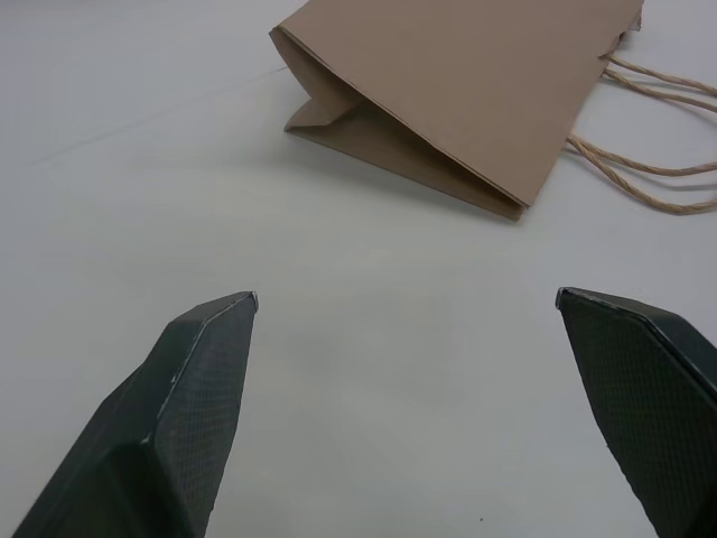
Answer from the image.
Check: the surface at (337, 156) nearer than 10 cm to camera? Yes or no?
No
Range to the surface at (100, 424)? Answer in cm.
5.7 cm
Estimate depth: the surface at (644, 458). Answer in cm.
7.0 cm
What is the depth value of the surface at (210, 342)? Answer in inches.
2.9 in
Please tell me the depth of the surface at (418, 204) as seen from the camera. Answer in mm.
230 mm
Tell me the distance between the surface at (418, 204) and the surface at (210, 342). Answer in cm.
17.4 cm
